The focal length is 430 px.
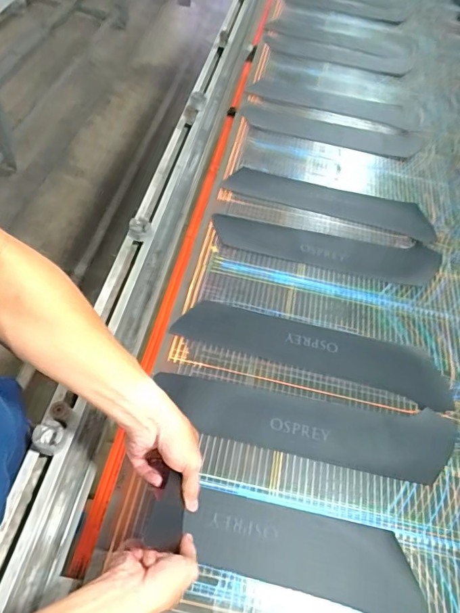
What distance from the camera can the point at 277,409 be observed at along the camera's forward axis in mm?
679

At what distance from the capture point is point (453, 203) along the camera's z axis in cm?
99.9

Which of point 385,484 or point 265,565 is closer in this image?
point 265,565

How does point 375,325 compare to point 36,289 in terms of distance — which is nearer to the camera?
point 36,289

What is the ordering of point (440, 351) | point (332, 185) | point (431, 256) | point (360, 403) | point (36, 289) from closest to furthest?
1. point (36, 289)
2. point (360, 403)
3. point (440, 351)
4. point (431, 256)
5. point (332, 185)

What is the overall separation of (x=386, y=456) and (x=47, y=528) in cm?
48.6

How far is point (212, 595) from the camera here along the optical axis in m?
0.529

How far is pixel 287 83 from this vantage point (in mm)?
1274

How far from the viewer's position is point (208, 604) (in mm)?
523

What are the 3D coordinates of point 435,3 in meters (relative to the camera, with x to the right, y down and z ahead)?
(0.771, -1.137, 1.605)

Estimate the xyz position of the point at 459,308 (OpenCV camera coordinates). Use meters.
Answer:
(0.442, 0.005, 0.823)

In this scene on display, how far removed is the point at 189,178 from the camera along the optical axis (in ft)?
3.220

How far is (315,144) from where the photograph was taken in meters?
1.090

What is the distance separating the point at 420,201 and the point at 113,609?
0.966 metres

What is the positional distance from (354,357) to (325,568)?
0.329 m

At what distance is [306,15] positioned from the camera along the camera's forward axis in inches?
63.27

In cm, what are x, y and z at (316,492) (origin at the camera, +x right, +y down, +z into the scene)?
(12.6, 26.8, 61.8)

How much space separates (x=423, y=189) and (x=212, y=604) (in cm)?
94.6

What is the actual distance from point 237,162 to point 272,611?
0.874 meters

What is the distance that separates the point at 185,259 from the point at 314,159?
452 mm

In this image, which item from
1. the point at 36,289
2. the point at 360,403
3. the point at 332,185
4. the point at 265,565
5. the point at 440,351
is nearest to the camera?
the point at 36,289

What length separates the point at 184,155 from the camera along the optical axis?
3.342 feet

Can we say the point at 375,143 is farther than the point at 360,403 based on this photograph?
Yes
